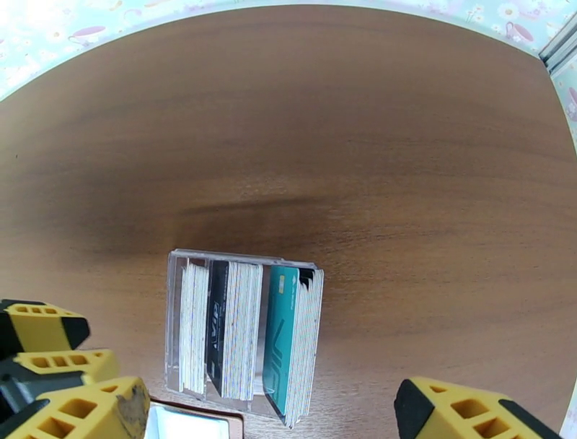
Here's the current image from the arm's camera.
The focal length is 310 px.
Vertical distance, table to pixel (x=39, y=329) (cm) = 12
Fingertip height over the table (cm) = 15
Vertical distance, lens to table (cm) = 24
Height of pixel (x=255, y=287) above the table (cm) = 7
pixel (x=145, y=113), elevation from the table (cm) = 0
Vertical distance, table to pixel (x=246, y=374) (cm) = 7
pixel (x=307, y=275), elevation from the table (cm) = 8
